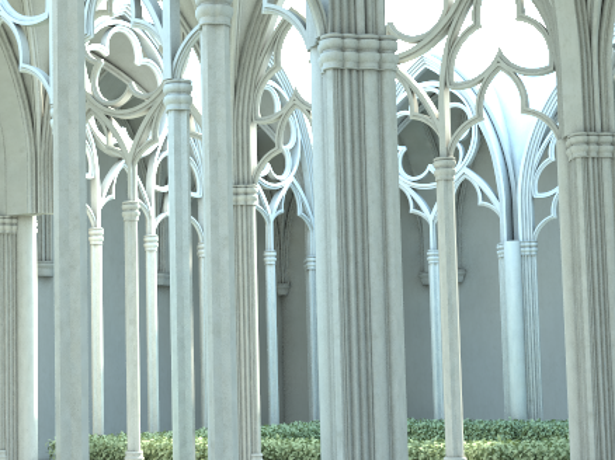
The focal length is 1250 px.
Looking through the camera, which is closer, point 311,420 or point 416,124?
point 311,420

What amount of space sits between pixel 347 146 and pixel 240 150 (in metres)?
6.67

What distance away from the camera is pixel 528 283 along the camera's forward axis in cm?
2220

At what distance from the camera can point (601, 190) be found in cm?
1266

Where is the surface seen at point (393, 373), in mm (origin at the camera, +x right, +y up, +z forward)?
(596, -999, 8649)

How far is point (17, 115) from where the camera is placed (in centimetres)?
1720

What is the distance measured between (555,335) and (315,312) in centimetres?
568

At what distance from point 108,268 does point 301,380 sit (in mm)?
6615

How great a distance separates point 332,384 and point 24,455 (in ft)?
30.9

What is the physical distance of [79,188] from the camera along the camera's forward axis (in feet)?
21.2

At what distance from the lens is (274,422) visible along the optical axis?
879 inches

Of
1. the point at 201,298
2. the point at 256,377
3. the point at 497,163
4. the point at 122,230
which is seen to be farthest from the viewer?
the point at 122,230

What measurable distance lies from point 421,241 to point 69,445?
72.7 feet

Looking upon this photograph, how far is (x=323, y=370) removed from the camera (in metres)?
8.87

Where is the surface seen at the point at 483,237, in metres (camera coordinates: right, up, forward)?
(3.83, -0.18, 27.44)

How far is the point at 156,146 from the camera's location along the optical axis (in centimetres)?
2026

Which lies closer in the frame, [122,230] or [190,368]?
[190,368]

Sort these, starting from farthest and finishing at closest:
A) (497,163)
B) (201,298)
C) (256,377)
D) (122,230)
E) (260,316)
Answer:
(260,316) → (122,230) → (497,163) → (201,298) → (256,377)

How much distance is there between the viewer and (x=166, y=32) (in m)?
9.99

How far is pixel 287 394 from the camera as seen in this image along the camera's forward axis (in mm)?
29904

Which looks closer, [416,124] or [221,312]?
[221,312]

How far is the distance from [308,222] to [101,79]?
4.74 metres

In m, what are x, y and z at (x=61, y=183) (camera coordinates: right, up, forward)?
(-1.29, 0.25, 6.45)
